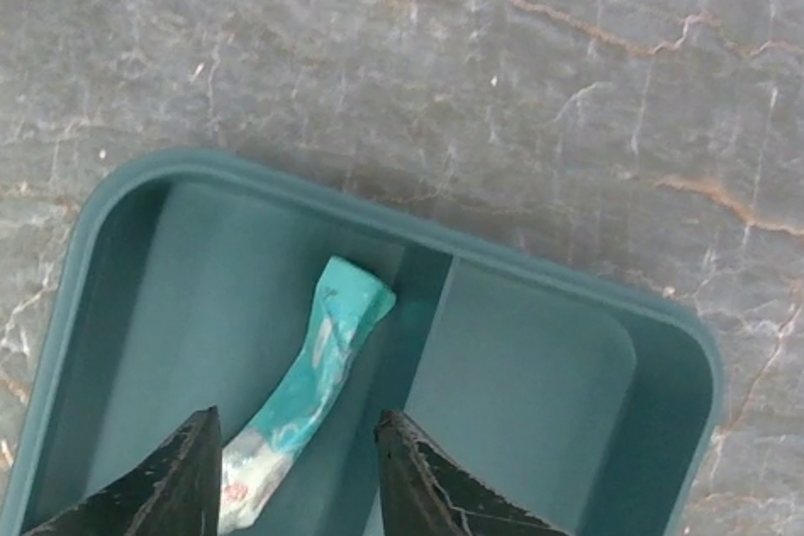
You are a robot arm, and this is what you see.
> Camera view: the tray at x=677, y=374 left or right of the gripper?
Right.
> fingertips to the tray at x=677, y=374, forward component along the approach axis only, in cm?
Still 3.0 cm.
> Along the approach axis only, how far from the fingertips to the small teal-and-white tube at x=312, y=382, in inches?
Looks like 0.8 in.
